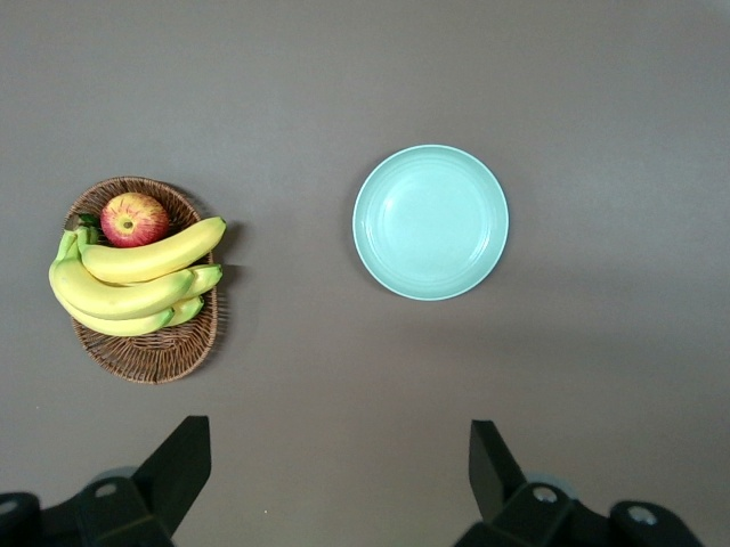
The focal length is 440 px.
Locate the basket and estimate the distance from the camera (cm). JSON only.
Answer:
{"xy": [161, 354], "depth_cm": 61.6}

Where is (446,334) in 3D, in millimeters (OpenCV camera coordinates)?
(108, 78, 612)

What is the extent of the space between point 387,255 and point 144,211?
306 mm

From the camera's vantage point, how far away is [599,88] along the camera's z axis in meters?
0.56

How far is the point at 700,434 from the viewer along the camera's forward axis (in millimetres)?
620

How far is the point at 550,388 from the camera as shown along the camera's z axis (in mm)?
618

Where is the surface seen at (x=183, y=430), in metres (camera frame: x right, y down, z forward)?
(-0.058, 0.047, 0.137)

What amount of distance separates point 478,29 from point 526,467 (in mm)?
601

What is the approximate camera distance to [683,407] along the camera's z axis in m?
0.61

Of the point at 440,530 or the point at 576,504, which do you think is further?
the point at 440,530

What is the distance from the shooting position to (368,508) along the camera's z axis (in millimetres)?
656

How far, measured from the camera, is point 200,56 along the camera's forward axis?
1.857 ft

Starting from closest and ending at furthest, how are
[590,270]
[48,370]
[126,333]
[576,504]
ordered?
[576,504] → [126,333] → [590,270] → [48,370]

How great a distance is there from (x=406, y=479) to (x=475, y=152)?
1.550ft

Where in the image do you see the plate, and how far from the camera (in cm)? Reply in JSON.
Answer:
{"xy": [388, 252], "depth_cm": 59.0}

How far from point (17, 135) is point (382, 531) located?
76.0 centimetres

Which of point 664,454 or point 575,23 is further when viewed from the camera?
point 664,454

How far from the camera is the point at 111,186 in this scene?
22.15 inches

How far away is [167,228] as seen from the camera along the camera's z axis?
560mm
